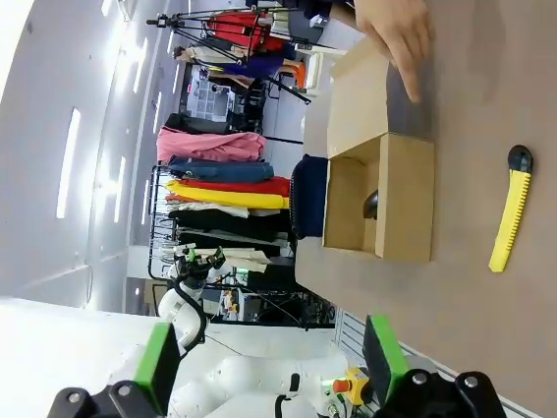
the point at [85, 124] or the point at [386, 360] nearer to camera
The point at [386, 360]
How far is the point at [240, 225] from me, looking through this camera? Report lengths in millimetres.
Approximately 2117 millimetres
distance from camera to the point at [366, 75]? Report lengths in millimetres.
Approximately 572 millimetres
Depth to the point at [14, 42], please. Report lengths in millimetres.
Approximately 1731 millimetres
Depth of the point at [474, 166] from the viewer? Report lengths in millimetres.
Approximately 416 millimetres
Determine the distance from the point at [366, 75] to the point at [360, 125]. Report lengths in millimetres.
Approximately 91 millimetres
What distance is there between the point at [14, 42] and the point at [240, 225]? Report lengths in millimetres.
Approximately 2012 millimetres
